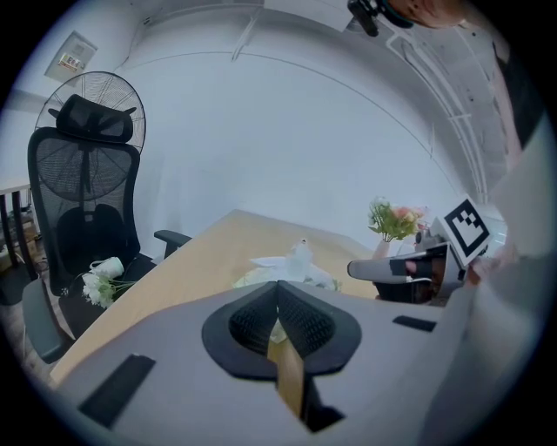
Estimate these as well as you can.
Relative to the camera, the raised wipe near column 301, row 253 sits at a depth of 177 mm.
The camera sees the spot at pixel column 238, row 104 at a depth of 775 mm.
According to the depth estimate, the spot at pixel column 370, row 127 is 916 mm from the camera.
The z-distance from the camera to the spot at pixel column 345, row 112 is 869 mm.
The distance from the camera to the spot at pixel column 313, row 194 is 972 mm.
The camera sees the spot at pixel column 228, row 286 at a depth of 206 mm.
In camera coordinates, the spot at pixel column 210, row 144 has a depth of 814 mm.
